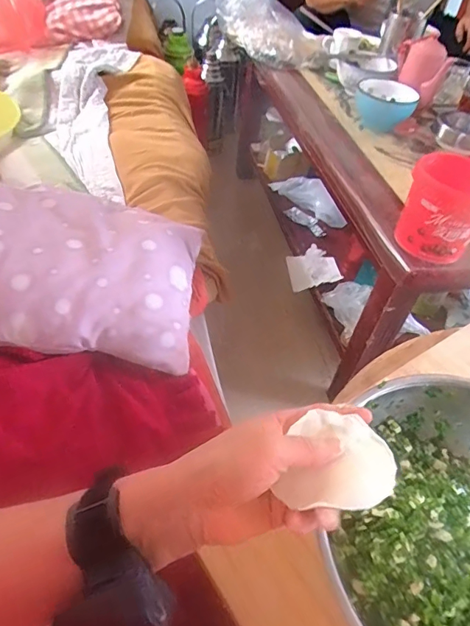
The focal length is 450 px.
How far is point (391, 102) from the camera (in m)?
1.011
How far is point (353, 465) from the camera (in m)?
0.296
